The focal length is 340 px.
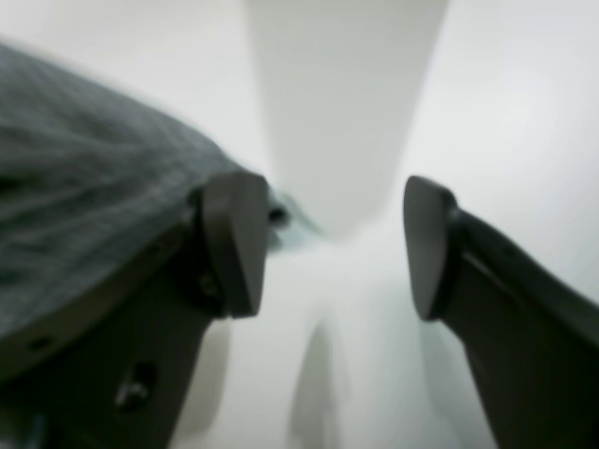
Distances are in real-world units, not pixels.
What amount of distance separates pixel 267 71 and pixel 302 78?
2.0cm

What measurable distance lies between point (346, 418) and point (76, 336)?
144mm

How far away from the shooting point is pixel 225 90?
0.639 ft

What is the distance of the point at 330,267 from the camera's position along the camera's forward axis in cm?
18.0

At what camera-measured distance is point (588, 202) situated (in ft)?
0.662

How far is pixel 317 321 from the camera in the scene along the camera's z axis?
17.4 cm

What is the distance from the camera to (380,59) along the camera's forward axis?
20.9cm

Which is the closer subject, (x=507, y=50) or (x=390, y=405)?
(x=390, y=405)

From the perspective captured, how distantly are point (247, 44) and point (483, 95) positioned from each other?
151mm

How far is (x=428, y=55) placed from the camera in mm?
213

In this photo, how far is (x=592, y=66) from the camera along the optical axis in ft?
0.741

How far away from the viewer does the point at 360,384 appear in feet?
0.553

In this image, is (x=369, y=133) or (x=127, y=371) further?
(x=369, y=133)

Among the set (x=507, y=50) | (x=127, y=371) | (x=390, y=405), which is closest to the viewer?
(x=127, y=371)

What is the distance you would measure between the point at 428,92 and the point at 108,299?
207 millimetres

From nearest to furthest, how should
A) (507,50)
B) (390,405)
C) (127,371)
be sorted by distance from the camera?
(127,371) → (390,405) → (507,50)

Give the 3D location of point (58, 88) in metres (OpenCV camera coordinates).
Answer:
(-0.114, -0.065, 0.175)

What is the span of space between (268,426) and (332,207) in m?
0.112

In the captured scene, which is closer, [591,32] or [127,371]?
[127,371]

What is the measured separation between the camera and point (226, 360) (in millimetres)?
167

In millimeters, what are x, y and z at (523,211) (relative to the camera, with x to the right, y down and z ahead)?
(138, -8, 196)

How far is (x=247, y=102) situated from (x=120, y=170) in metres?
0.074

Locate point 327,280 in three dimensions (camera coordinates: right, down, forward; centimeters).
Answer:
(1.5, 2.9, 17.8)
